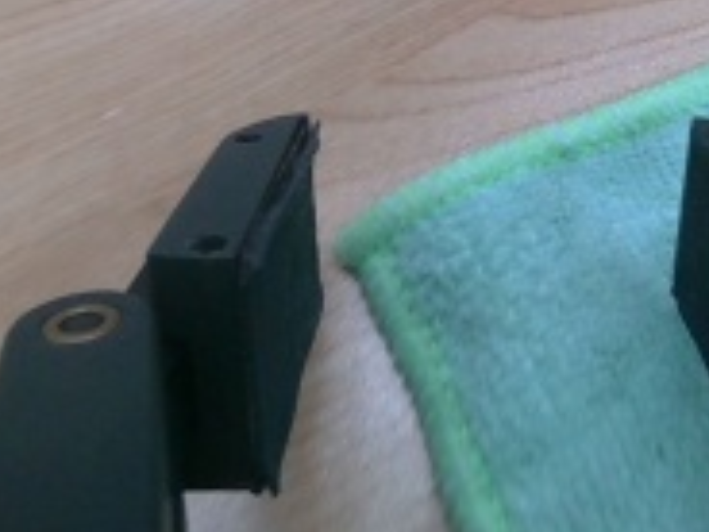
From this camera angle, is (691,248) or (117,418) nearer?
(117,418)

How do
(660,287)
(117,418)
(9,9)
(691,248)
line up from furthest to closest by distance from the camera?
1. (9,9)
2. (660,287)
3. (691,248)
4. (117,418)

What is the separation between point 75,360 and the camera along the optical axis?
0.234 ft

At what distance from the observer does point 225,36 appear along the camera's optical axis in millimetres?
135

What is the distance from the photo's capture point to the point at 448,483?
10.7cm

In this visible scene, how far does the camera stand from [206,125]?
129 mm

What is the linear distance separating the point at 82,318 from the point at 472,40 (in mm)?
81

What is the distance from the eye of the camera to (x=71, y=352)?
7.2cm

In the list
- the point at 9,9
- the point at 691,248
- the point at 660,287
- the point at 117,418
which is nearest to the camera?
the point at 117,418

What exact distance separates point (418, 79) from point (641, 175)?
3.8cm

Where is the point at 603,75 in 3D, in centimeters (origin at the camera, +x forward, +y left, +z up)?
(12.9, -4.0, 3.1)

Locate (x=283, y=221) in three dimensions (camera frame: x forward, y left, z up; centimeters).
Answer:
(8.7, 0.7, 0.5)

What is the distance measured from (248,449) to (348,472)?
0.101 feet

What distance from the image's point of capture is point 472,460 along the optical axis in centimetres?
10.8

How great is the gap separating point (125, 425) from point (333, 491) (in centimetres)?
4.9

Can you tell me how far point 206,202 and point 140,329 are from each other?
1.6 centimetres

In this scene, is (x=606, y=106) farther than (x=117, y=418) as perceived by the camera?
Yes

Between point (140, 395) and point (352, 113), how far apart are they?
0.072m

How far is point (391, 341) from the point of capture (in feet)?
0.377

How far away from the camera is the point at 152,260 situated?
0.077 meters

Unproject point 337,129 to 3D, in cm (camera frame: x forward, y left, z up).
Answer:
(12.8, 0.2, 2.1)

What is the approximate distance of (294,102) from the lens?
130 millimetres
